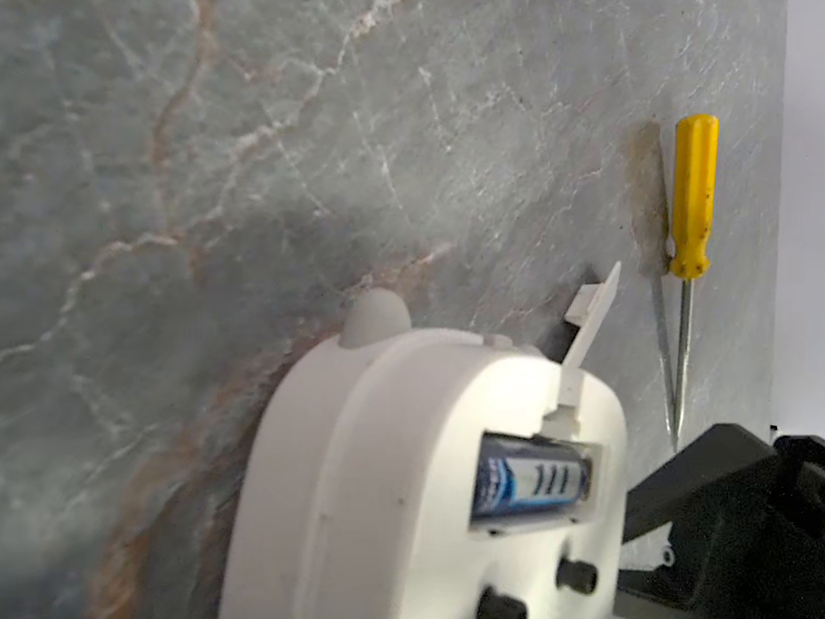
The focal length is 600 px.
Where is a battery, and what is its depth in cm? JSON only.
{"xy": [533, 475], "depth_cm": 10.7}
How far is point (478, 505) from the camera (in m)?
0.095
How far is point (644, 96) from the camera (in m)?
0.243
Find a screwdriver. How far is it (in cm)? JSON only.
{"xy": [700, 130], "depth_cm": 25.5}
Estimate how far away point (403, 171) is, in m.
0.132
